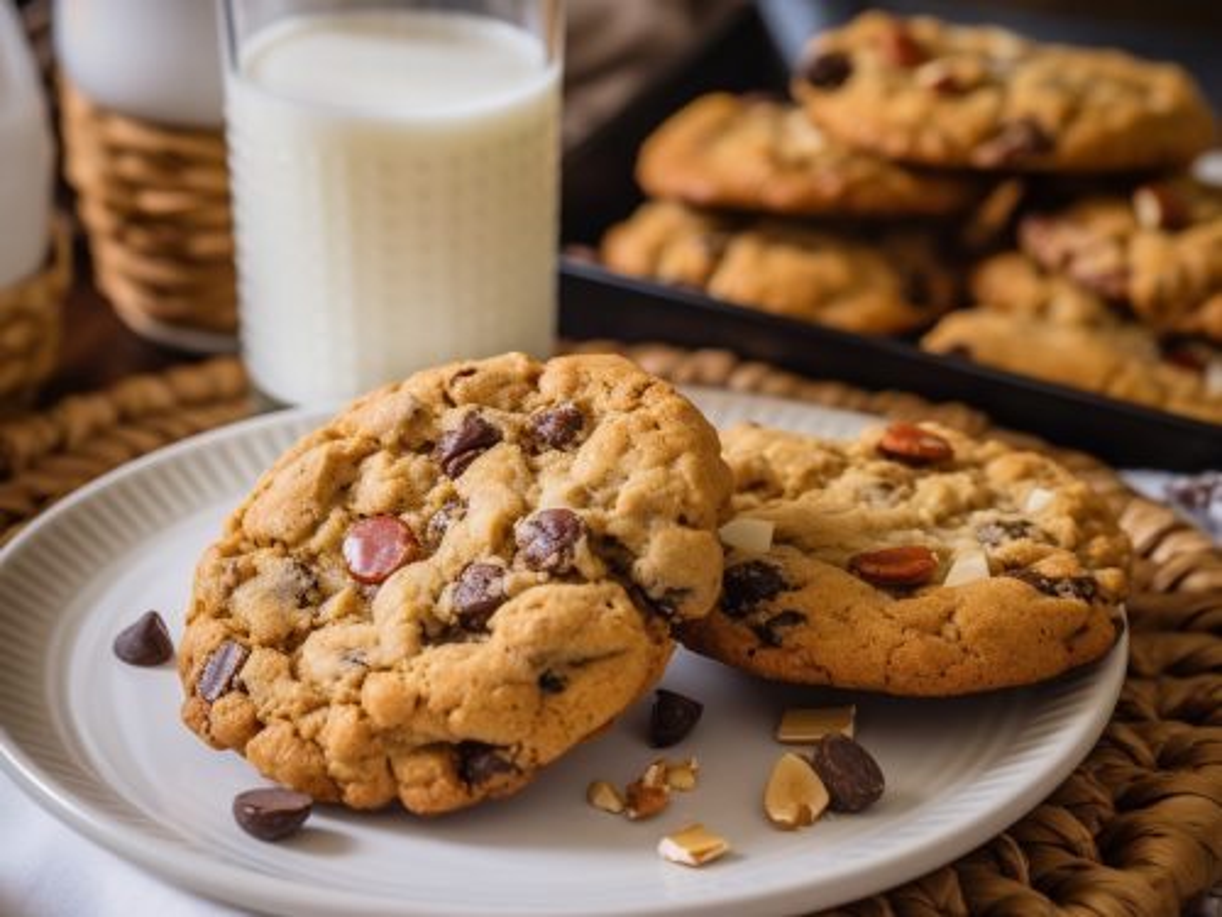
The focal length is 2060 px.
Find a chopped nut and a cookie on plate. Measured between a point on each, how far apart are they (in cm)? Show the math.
Chopped nut: at (895, 566), depth ≈ 34.6 cm
Cookie on plate: at (458, 580), depth ≈ 32.7 cm
Offset in the image plane ≈ 7.2 cm
Depth offset = 34.6 − 32.7 = 1.9 cm
Distance = √(offset in the image plane² + depth offset²) = √(7.2² + 1.9²) = 7.4 cm
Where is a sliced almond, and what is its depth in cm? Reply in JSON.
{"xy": [795, 793], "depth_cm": 32.6}
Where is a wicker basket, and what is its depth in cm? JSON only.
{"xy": [155, 223], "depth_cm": 51.1}
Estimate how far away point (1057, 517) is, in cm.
36.6
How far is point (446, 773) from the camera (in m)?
0.313
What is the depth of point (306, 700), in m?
0.320
